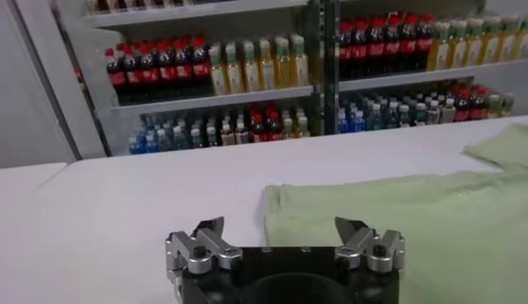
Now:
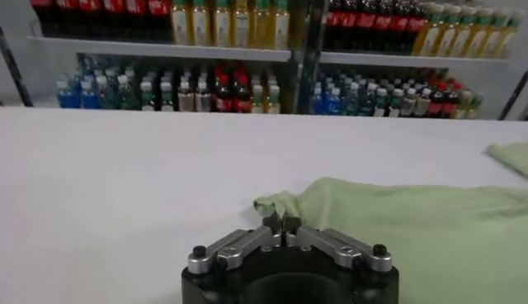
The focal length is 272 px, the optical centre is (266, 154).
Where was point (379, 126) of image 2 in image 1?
[377, 136]
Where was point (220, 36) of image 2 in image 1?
[251, 83]
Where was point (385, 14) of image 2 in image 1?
[393, 40]
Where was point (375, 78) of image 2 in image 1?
[397, 97]
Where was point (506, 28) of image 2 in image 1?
[520, 31]
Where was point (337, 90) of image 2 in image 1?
[361, 112]
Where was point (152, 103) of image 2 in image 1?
[200, 146]
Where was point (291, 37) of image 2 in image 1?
[311, 74]
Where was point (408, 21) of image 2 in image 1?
[417, 43]
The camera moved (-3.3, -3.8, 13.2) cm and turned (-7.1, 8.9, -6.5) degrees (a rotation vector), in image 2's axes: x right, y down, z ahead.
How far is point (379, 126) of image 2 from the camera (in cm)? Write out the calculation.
In image 1: (377, 136)
Lens distortion: small
Without the rotation = (377, 136) rotated by (7.1, -8.9, 6.5) degrees = (335, 113)
Disparity in x = 335 - 379 = -44 px
Pixels from centre = 335 - 266 = 69 px
Depth = (focal length * move right - pixels from centre * move ahead) / disparity = (272 * (-3.3) - 69 * 13.2) / (-44) = (-897.6 - 910.8) / (-44) = -1808.4 / (-44) = 41.1 cm
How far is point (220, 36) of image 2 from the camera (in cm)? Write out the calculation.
In image 1: (251, 83)
Lens distortion: small
Without the rotation = (251, 83) rotated by (7.1, -8.9, 6.5) degrees = (217, 40)
Disparity in y = 40 - 36 = 4 px, too small to triangulate
Estimated depth ≈ 99.3 cm
